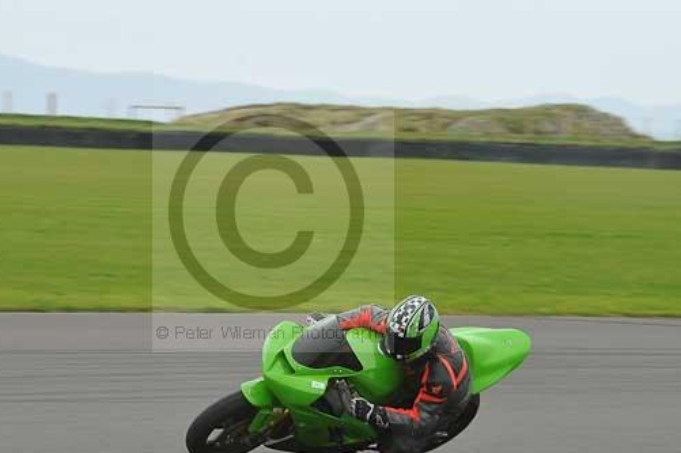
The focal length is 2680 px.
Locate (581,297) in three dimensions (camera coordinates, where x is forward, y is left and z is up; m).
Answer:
(35.78, -3.21, -0.94)

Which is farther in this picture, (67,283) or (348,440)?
(67,283)

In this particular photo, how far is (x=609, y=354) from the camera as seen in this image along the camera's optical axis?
26.9m

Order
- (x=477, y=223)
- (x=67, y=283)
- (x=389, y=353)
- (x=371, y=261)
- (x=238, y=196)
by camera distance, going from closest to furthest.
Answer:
(x=389, y=353) → (x=67, y=283) → (x=371, y=261) → (x=477, y=223) → (x=238, y=196)

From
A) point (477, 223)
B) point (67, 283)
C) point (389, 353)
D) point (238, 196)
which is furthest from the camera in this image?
point (238, 196)

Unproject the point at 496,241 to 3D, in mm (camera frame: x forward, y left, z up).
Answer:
(47240, -2753, -264)

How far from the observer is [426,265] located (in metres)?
40.6

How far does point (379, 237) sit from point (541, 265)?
6.66 m

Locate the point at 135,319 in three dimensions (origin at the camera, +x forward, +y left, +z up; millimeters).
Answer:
(28889, 2218, -999)

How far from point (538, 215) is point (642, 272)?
14.5 metres

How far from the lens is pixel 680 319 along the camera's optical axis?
3271cm

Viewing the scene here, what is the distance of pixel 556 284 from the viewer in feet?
124

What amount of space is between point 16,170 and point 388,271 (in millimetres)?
26023

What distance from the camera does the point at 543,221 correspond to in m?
54.1

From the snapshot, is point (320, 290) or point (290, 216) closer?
point (320, 290)

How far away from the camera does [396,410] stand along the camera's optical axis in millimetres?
17075

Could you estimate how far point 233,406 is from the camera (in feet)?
55.6

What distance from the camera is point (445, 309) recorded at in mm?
32290

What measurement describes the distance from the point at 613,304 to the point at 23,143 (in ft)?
144

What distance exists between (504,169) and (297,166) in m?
6.95

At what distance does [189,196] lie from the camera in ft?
203

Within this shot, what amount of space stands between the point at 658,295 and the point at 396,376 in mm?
20234

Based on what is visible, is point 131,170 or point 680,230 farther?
point 131,170
